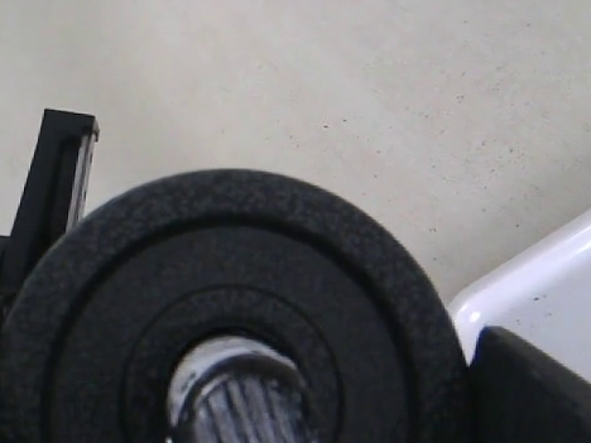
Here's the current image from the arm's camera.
hand-cam up/down offset from the tool axis to the black disc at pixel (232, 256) (cm):
2.6 up
